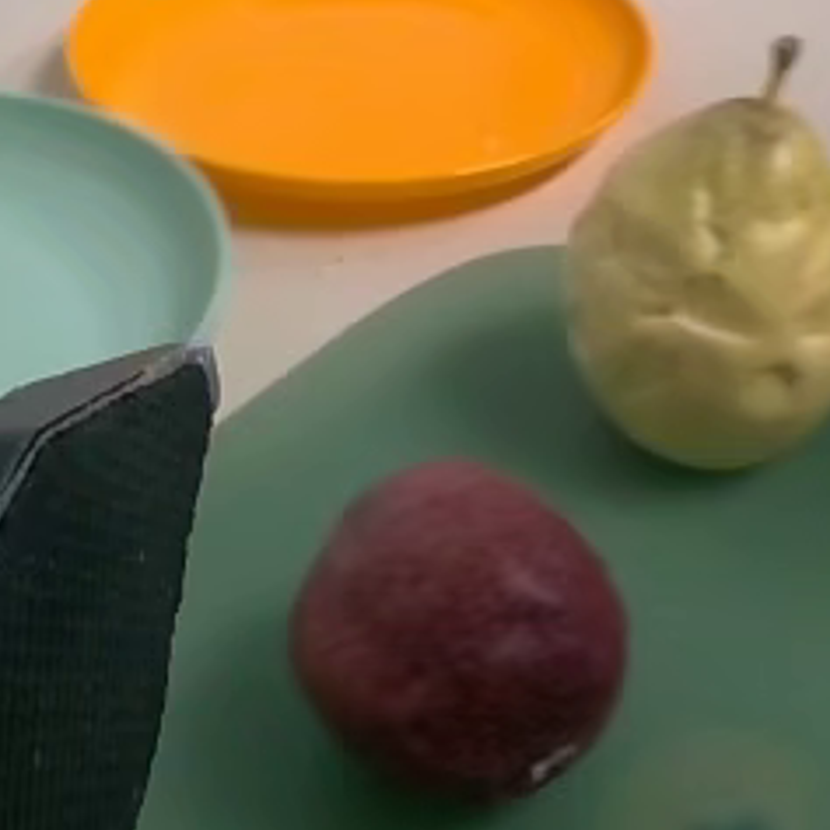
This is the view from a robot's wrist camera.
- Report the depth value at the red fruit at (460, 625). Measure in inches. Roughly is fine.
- 9 in
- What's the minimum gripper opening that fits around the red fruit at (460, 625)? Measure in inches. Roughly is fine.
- 2 in
